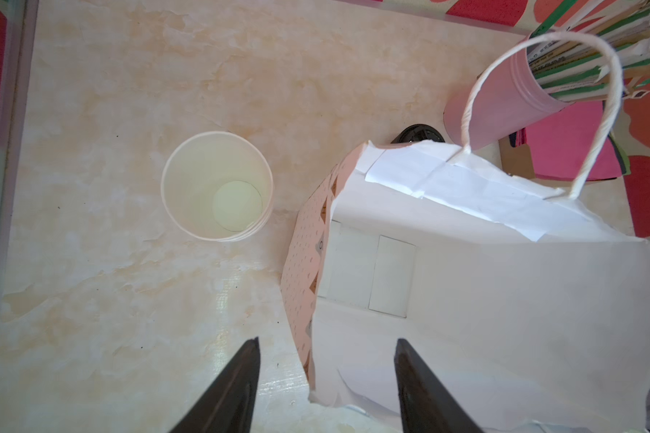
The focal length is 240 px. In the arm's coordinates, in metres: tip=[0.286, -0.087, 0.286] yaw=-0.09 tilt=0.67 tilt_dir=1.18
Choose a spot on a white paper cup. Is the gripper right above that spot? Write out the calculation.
White paper cup: at (217, 181)
Going straight down, the gripper lands at: (309, 321)
Offset right in the image ≈ -0.084 m
Offset up in the image ≈ 0.114 m
Image right, in the arm's axes = (cos(yaw), sin(yaw)) = (cos(-0.09), sin(-0.09)) = (0.996, -0.090)
Image up, in the arm's axes = (-sin(yaw), cos(yaw)) = (0.090, 0.996)
Move = offset right × image right + offset up × image up = -0.084 × (0.996, -0.090) + 0.114 × (0.090, 0.996) = (-0.073, 0.121) m
Target = tip + move = (0.286, -0.087) + (-0.073, 0.121) = (0.213, 0.034) m
Distance to move = √((-0.073)² + 0.121²) = 0.141 m
Lined up (within 0.02 m)? 0.141 ≥ 0.02, so no
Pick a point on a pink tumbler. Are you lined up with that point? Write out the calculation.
Pink tumbler: at (511, 103)
Going straight down, the gripper lands at: (309, 321)
Offset right in the image ≈ 0.304 m
Offset up in the image ≈ 0.232 m
Image right, in the arm's axes = (cos(yaw), sin(yaw)) = (cos(-0.09), sin(-0.09)) = (0.996, -0.090)
Image up, in the arm's axes = (-sin(yaw), cos(yaw)) = (0.090, 0.996)
Move = offset right × image right + offset up × image up = 0.304 × (0.996, -0.090) + 0.232 × (0.090, 0.996) = (0.324, 0.204) m
Target = tip + move = (0.286, -0.087) + (0.324, 0.204) = (0.610, 0.117) m
Distance to move = √(0.324² + 0.204²) = 0.383 m
Lined up (within 0.02 m)? 0.383 ≥ 0.02, so no
